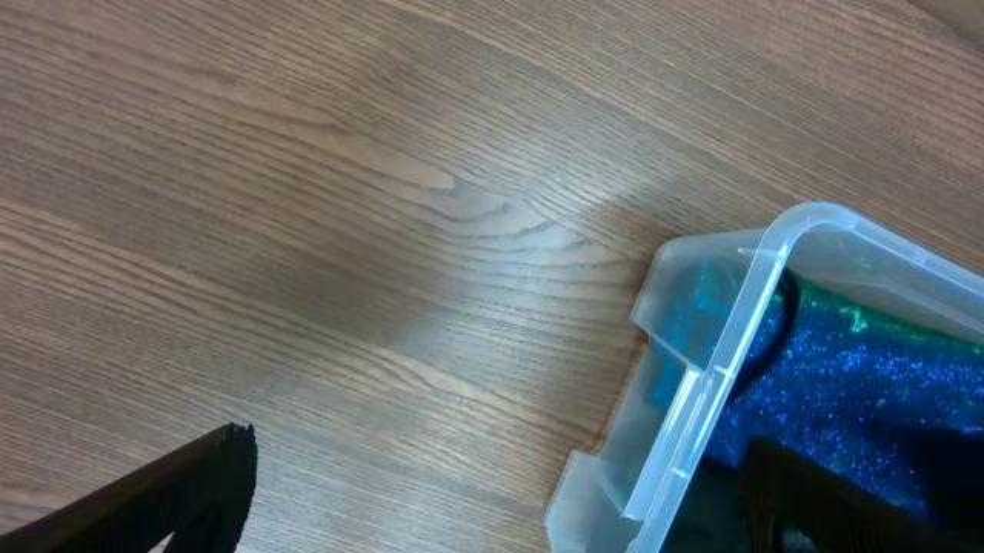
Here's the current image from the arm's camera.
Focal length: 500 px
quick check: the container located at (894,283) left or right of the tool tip Right.
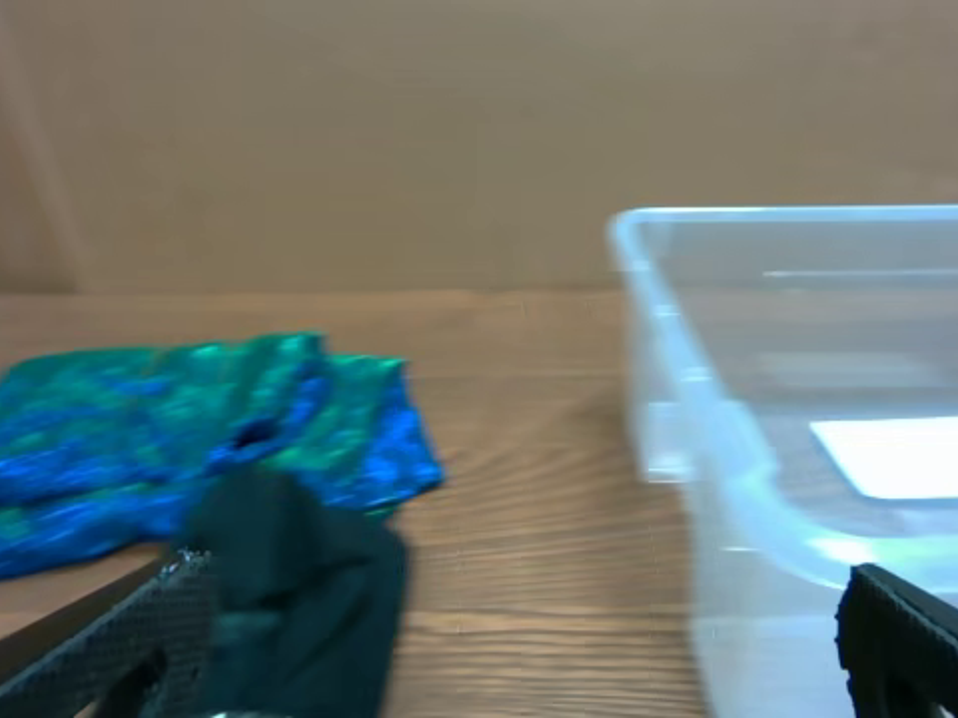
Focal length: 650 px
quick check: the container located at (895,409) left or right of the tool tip Right.
